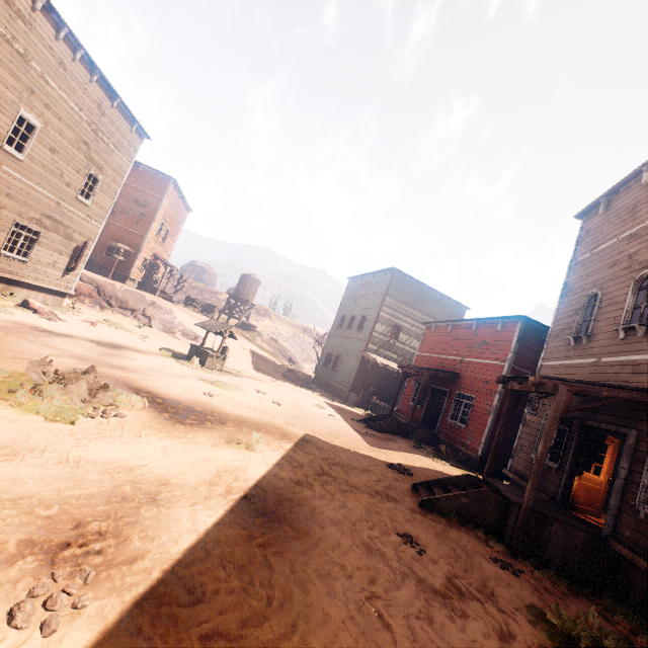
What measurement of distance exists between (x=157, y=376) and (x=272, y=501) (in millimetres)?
6948

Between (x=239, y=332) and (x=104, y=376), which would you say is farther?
(x=239, y=332)

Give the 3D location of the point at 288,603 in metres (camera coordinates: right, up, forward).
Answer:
(-0.36, -2.83, 3.27)

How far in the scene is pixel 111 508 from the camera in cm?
369

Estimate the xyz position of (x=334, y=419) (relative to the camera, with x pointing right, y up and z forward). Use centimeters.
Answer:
(48, -436, 1475)

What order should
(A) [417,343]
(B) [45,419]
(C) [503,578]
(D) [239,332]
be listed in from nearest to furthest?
(B) [45,419] < (C) [503,578] < (A) [417,343] < (D) [239,332]

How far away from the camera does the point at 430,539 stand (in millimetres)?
5938

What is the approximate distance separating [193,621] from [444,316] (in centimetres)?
2746

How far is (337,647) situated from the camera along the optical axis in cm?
296

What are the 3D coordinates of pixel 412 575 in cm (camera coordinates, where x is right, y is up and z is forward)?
(123, -350, 451)

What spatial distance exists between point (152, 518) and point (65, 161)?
1796 centimetres

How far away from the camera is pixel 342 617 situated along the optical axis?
3.34 metres

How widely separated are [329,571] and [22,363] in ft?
25.2

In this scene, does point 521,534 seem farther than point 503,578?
Yes

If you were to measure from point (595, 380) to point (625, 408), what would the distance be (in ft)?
4.49

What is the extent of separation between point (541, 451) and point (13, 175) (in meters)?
20.2

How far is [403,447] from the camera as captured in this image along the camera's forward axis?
1305 centimetres

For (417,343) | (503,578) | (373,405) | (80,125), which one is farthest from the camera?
(417,343)

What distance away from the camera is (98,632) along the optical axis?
237cm

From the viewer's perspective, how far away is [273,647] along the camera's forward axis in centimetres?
276

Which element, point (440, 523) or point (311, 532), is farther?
point (440, 523)

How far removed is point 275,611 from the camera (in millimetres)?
3133

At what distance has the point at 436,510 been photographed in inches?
292
